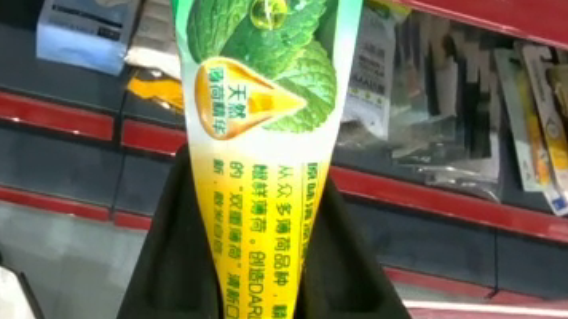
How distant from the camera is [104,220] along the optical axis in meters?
1.055

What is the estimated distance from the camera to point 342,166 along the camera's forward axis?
0.798 meters

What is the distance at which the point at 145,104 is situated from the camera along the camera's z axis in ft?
2.357

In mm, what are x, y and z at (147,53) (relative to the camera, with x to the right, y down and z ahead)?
(-185, -143, 694)

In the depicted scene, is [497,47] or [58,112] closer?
[58,112]

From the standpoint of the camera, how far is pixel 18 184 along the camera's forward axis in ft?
3.178

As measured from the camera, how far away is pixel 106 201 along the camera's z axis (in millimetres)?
1011

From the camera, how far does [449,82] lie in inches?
33.38

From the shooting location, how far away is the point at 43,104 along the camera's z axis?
672 millimetres

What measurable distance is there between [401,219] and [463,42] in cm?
46.7

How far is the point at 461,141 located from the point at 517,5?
457 mm

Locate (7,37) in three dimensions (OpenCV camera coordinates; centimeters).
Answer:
(-37.8, -16.8, 67.4)

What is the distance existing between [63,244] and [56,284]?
0.272 feet

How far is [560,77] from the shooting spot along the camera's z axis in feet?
2.944

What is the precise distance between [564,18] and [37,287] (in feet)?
3.269

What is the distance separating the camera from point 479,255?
3.996ft

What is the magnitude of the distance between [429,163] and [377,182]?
0.268 feet

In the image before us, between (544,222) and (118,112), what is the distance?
660 millimetres

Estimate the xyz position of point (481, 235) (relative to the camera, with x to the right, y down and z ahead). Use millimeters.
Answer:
(420, 166, 1231)

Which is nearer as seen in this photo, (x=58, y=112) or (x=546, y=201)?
(x=58, y=112)
